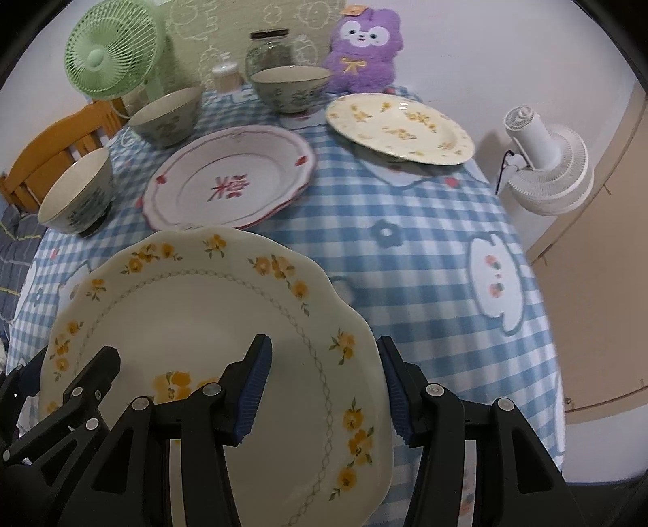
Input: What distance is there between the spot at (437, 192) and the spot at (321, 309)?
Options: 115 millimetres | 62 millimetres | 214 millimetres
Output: 214 millimetres
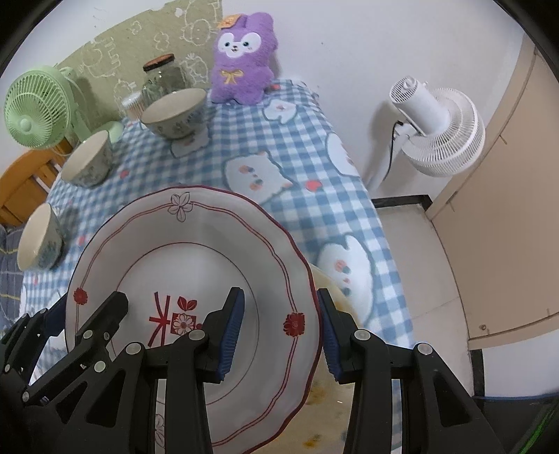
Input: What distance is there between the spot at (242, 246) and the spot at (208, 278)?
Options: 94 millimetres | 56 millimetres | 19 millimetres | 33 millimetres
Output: 33 millimetres
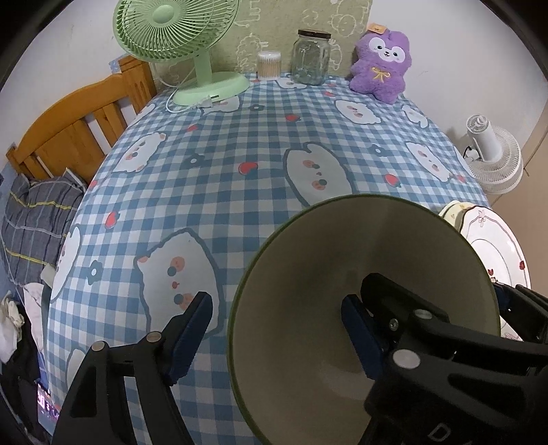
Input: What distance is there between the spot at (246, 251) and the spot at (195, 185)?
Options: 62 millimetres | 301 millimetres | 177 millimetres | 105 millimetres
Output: 105 millimetres
